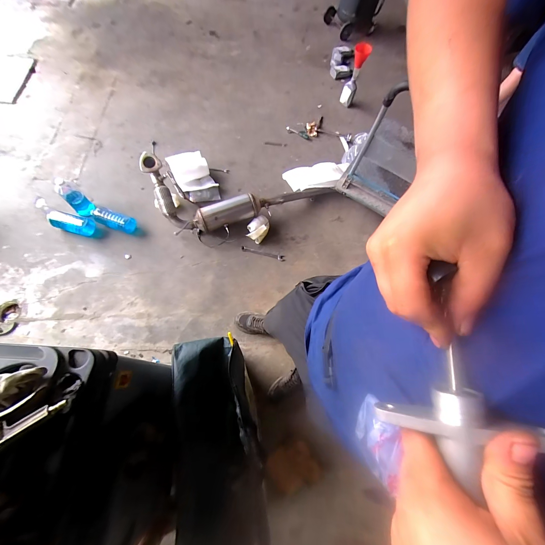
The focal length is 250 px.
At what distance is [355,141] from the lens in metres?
1.918

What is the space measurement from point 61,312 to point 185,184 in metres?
1.039

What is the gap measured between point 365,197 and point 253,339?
1.016 meters

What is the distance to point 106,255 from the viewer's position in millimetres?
1471

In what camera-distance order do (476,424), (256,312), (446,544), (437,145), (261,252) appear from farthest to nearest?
(261,252), (256,312), (437,145), (476,424), (446,544)

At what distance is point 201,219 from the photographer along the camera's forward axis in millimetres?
1465

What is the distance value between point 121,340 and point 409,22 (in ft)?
4.927

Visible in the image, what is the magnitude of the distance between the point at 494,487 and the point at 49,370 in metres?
0.699

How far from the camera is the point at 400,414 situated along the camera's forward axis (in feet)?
0.636

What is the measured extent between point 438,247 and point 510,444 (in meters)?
0.129

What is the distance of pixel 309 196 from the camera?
1588 mm

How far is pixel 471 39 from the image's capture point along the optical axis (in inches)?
7.88

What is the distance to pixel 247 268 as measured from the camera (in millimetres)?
1452

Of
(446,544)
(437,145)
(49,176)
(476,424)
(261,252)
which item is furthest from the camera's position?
(49,176)

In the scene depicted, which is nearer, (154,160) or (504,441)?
(504,441)

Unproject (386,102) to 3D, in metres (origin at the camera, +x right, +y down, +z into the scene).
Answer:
(0.517, -0.776, 1.146)

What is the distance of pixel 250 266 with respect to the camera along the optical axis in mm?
1456

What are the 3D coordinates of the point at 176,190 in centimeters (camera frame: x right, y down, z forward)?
(-58.5, -50.4, 154.2)

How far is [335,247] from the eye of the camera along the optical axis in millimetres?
1530

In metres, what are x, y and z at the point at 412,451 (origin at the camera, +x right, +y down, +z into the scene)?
(0.104, 0.134, 0.188)

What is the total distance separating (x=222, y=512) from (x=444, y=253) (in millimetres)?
927

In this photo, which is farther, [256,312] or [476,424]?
[256,312]

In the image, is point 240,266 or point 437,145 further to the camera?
point 240,266
